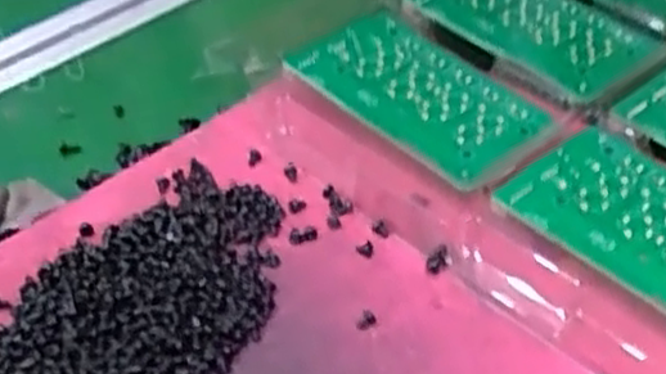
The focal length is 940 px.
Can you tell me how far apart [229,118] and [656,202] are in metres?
0.174

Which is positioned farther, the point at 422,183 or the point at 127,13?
the point at 127,13

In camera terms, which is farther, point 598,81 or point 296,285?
point 598,81

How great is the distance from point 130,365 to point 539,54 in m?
0.208

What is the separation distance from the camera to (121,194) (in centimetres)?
37.1

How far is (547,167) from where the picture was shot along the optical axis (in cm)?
33.5

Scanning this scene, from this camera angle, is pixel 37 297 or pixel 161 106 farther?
pixel 161 106

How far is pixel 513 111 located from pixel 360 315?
0.385ft

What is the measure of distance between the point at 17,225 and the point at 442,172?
0.525 ft

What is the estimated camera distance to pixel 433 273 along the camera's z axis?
0.326 meters

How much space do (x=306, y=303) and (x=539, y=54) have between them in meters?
0.153

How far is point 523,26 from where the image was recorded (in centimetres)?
40.5

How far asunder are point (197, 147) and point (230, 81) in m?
0.057

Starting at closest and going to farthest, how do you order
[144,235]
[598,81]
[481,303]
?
[481,303] < [144,235] < [598,81]

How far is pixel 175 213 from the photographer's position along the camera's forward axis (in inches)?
13.80

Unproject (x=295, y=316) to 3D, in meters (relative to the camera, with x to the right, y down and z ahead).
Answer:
(-0.013, 0.043, 0.317)

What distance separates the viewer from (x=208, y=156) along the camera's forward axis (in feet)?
1.240

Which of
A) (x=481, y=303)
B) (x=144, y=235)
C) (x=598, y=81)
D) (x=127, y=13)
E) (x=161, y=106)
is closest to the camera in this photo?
(x=481, y=303)

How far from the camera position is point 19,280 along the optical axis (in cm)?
34.3

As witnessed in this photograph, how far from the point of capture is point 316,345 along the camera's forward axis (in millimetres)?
305

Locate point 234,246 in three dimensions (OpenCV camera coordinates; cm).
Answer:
(-3.5, 2.1, 34.2)

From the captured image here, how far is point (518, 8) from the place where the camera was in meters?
0.415

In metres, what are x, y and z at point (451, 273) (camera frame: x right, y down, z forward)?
(0.041, 0.030, 0.322)
